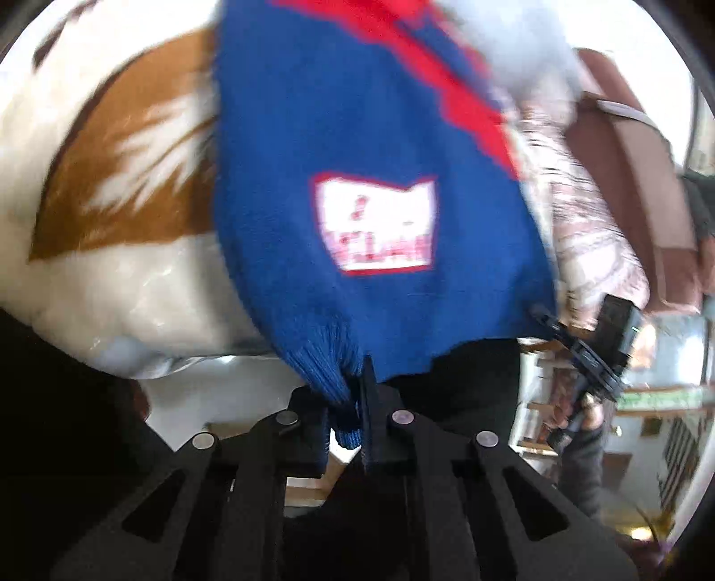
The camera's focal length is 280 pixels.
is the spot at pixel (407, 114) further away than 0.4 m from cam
no
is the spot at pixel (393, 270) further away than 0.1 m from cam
yes
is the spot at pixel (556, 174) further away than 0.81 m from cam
no
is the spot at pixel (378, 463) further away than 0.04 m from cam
yes
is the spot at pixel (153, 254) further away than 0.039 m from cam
yes
